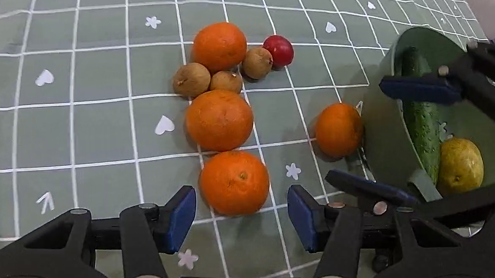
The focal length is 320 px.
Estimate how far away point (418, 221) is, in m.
0.084
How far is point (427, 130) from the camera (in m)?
0.252
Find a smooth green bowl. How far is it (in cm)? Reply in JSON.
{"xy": [387, 106], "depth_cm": 20.9}
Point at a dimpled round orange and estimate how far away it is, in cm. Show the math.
Pixel: (234, 182)
Opposite edges: (230, 151), (237, 215)
Size in pixels = √((237 - 230)² + (215 - 151)²) = 64 px
True size ≈ 4.2 cm
Distance = focal length · true size / size in pixels = 320 · 4.2 / 64 = 21.0 cm
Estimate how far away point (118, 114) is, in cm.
22.3
